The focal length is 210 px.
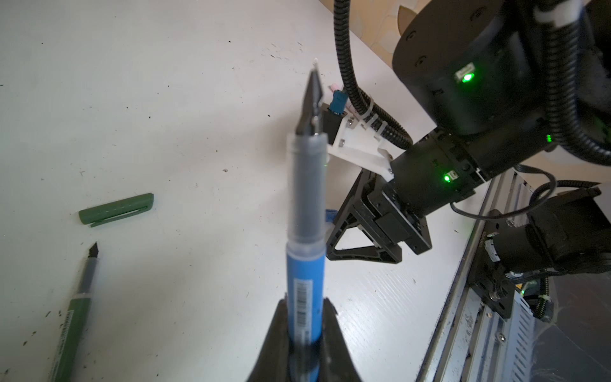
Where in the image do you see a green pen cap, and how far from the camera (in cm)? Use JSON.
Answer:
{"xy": [116, 208], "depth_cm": 20.7}

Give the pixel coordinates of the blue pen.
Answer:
(304, 264)

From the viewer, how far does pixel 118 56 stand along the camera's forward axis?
0.30 meters

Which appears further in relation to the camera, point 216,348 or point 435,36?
point 216,348

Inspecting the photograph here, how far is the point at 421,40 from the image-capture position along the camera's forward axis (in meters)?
0.12

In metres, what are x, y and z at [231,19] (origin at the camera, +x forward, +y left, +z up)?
(0.438, 0.151, 0.328)

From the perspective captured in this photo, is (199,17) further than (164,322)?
Yes

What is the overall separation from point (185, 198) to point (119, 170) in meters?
0.07

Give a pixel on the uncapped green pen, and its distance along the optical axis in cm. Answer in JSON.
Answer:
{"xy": [77, 307], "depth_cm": 16.8}

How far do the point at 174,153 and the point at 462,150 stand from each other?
0.30 m

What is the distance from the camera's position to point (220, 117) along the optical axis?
1.025ft

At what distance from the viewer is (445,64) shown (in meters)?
0.11

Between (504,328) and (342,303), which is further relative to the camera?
(504,328)

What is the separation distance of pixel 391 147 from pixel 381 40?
1.884 feet

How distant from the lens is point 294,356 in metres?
0.07

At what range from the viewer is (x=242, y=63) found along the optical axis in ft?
1.26

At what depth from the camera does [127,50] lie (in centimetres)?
31.3

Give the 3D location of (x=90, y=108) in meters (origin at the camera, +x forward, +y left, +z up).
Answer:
(0.255, 0.257, 0.092)

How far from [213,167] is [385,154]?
0.676ft

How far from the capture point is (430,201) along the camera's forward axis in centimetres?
17.4
